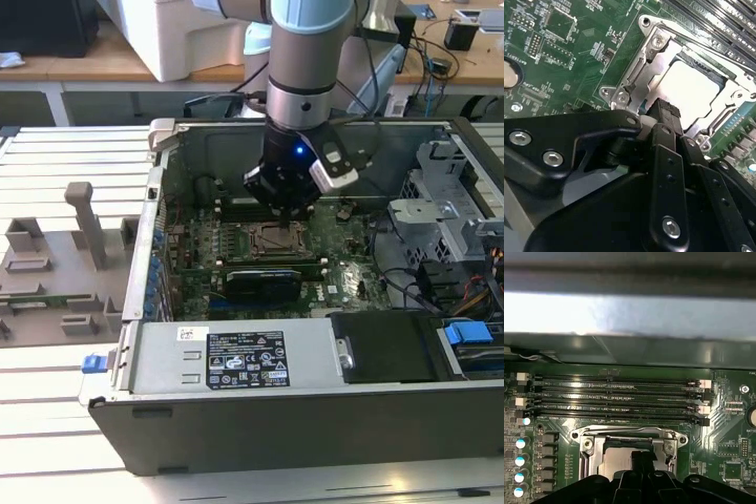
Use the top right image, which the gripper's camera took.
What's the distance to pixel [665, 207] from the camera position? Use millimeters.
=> The depth is 70 mm.
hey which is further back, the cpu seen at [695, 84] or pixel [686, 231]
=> The cpu seen at [695, 84].
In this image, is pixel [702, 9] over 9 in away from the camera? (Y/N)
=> N
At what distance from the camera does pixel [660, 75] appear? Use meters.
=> That's 0.157 m.
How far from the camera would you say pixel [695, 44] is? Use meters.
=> It's about 0.149 m away.
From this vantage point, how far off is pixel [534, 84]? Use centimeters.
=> Estimated at 17.5 cm.
